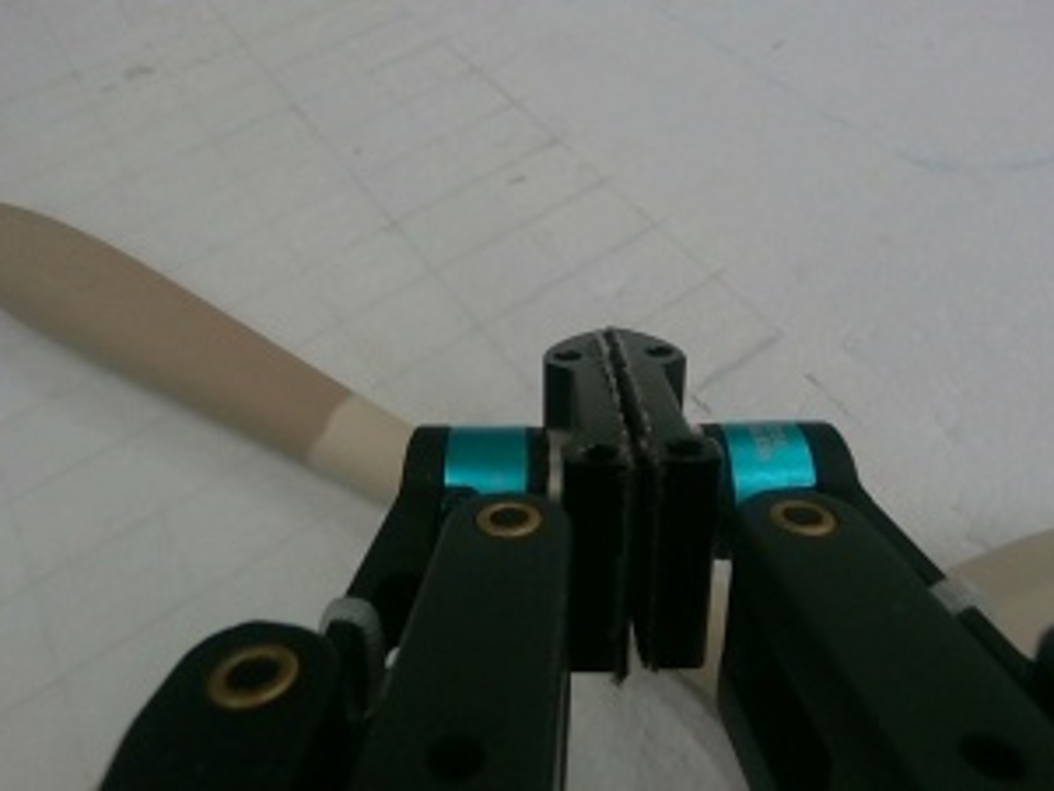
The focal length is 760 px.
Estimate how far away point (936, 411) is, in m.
0.138
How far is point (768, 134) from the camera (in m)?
0.185
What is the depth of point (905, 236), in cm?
16.3
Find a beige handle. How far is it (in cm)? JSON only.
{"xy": [82, 292], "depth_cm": 15.0}
